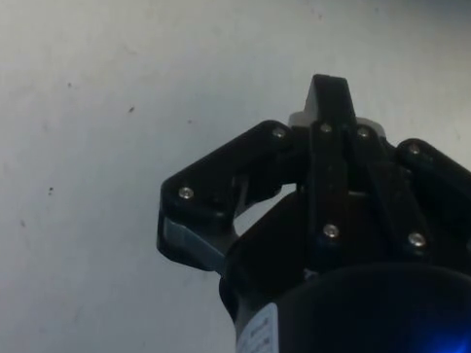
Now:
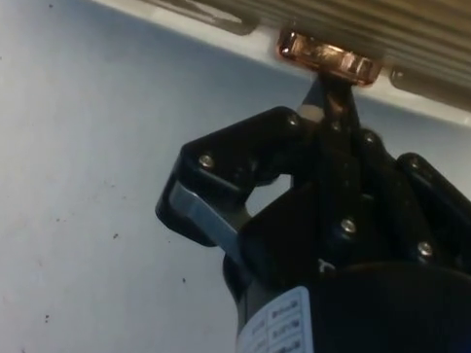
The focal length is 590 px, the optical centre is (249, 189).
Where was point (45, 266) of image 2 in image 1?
[52, 136]
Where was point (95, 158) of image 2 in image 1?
[116, 19]
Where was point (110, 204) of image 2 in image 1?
[128, 74]
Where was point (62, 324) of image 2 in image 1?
[68, 199]
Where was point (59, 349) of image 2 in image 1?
[63, 225]
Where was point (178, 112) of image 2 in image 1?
out of view
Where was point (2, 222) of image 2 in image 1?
[7, 82]
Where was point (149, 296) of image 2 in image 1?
[162, 178]
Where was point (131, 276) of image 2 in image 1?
[145, 156]
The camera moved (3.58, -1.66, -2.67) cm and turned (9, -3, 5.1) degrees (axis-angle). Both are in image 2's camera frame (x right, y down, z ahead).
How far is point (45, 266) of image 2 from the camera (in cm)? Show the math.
Same point in image 1: (52, 136)
Lens distortion: small
Without the rotation = (52, 136) rotated by (-9, 3, -5.1) degrees = (86, 245)
Disparity in x = 86 - 45 = 41 px
Pixels from centre = 86 - 249 = -163 px
Depth = (focal length × move right - pixels from centre × move ahead) / disparity = (590 × 3.58 - (-163) × (-2.67)) / 41 = (2112.2 - 435.21) / 41 = 1676.99 / 41 = 40.9 cm
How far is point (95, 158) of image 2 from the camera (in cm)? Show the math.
Same point in image 1: (116, 19)
Lens distortion: small
Without the rotation = (116, 19) rotated by (-9, 3, -5.1) degrees = (142, 127)
Disparity in x = 142 - 95 = 47 px
Pixels from centre = 142 - 249 = -107 px
Depth = (focal length × move right - pixels from centre × move ahead) / disparity = (590 × 3.58 - (-107) × (-2.67)) / 47 = (2112.2 - 285.69) / 47 = 1826.51 / 47 = 38.9 cm
